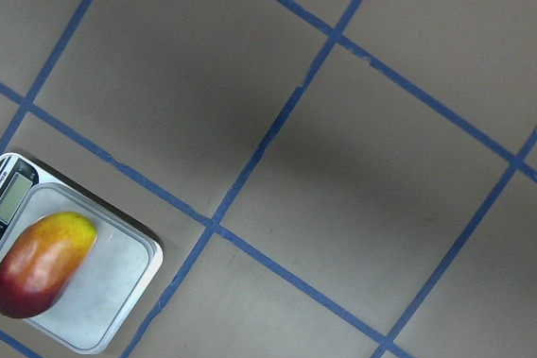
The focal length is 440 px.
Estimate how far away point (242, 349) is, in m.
0.498
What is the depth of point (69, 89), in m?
0.472
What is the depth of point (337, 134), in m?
0.473
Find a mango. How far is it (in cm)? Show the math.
Pixel: (33, 274)
Opposite edges: (6, 315), (74, 212)
Size in pixels = √((74 − 6)² + (315 − 212)²) = 123 px
Actual size ≈ 11.4 cm
Distance = focal length × actual size ÷ size in pixels = 440 × 11.4 ÷ 123 = 40.8 cm
